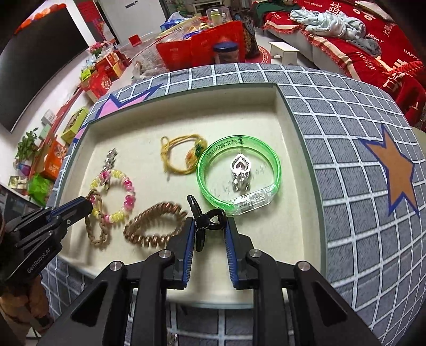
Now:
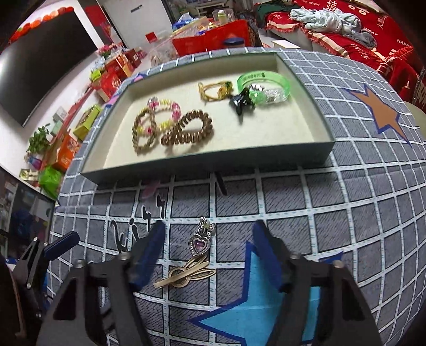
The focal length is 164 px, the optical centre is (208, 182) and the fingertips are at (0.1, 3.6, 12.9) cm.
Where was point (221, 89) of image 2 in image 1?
[189, 155]
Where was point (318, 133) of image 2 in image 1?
[311, 253]
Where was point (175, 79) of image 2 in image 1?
[144, 118]
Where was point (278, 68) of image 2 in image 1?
[277, 108]
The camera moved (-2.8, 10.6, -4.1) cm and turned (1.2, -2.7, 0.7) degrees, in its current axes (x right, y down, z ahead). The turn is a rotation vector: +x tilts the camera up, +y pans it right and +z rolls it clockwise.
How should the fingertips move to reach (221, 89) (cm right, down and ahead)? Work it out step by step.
In image 1: (189, 155)
Lens distortion: too large to triangulate
Estimated depth ≈ 20.1 cm
Right of the camera ≈ 1.7 cm
Down from the camera ≈ -12.9 cm
From the fingertips = (right, down, depth) − fingertips = (1.7, -12.9, 20.1) − (0.1, 3.6, 12.9) = (1.6, -16.5, 7.2) cm
Between the fingers? no
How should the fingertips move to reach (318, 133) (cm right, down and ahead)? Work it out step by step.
In image 1: (311, 253)
Lens distortion: too large to triangulate
Estimated depth ≈ 13.6 cm
Right of the camera ≈ 11.3 cm
Down from the camera ≈ -5.0 cm
From the fingertips = (right, down, depth) − fingertips = (11.3, -5.0, 13.6) − (0.1, 3.6, 12.9) = (11.2, -8.6, 0.7) cm
Between the fingers? no
